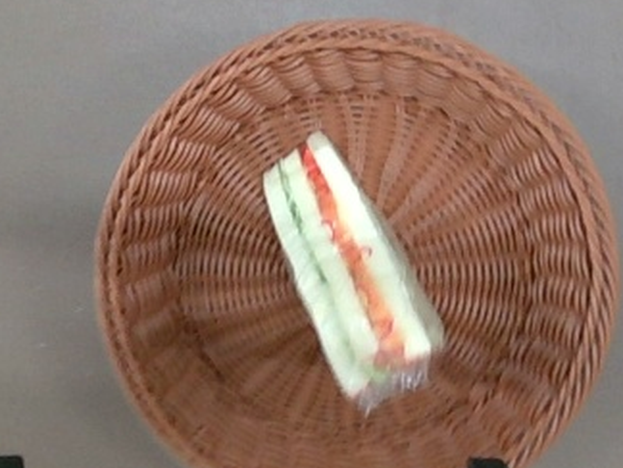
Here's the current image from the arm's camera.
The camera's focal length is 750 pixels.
- The basket at (168, 336) or the sandwich at (352, 268), farther from camera?
- In terms of distance to the camera, between the basket at (168, 336) and the sandwich at (352, 268) the larger belongs to the basket.
- Pick the farther one: point (552, 378) or point (352, 266).
- As for point (552, 378) and point (352, 266), the farther away is point (552, 378).
- So how far is the sandwich at (352, 268) from point (110, 74)?
- The vector from the sandwich at (352, 268) to point (110, 74) has a length of 8.0 inches.
- How far does the camera sit from point (174, 156)?
- The camera is separated from point (174, 156) by 16.7 inches.
- What's the length of the vector from point (552, 378) to the basket at (168, 336)?
- The estimated distance from the basket at (168, 336) to point (552, 378) is 9.1 inches.
- distance camera point (216, 270)
- The depth of point (216, 270) is 18.3 inches.
